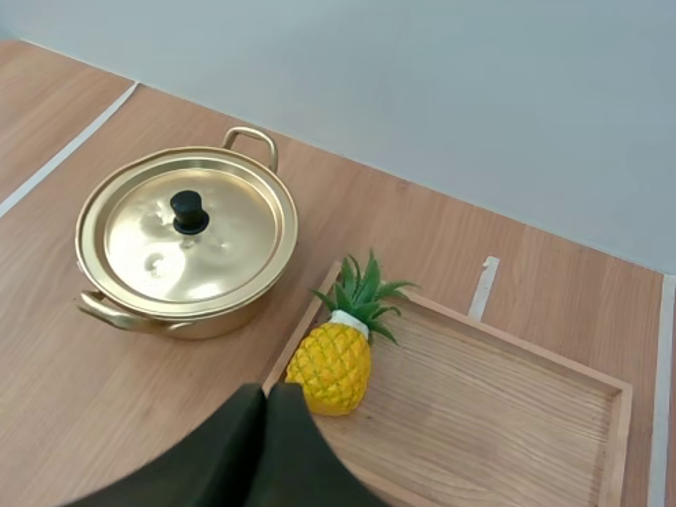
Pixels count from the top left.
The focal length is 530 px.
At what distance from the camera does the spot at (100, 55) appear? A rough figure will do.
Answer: It's about 61 cm away.
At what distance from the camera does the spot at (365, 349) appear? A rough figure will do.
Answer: It's about 38 cm away.
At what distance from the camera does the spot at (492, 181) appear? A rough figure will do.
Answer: It's about 51 cm away.
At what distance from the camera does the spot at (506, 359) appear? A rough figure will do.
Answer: It's about 43 cm away.
